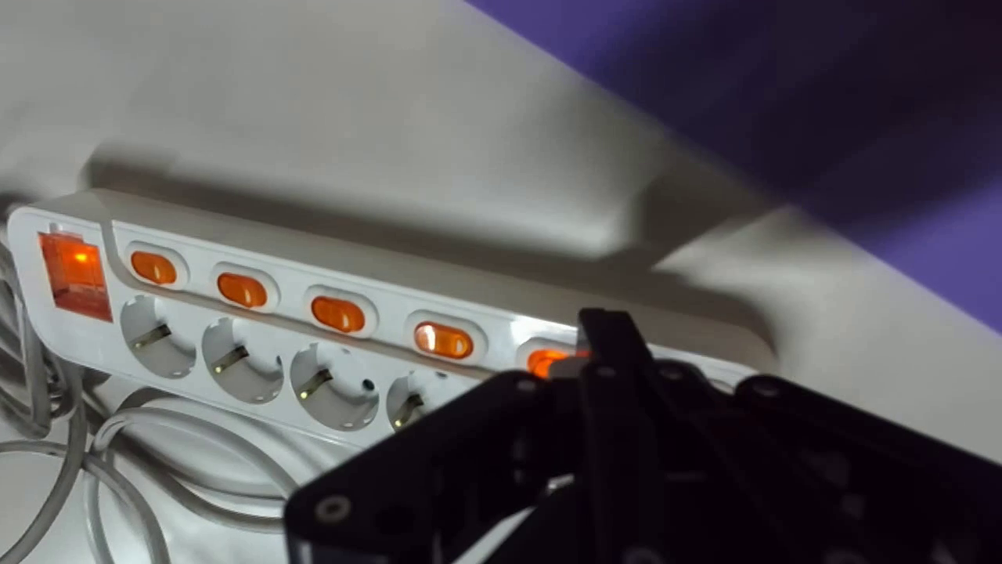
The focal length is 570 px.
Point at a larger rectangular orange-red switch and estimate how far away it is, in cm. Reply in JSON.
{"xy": [75, 276], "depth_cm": 24.0}
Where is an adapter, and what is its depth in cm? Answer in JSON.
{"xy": [391, 313], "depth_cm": 21.1}
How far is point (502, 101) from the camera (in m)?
0.209
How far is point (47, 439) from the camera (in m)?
0.339
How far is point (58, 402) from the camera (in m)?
0.314
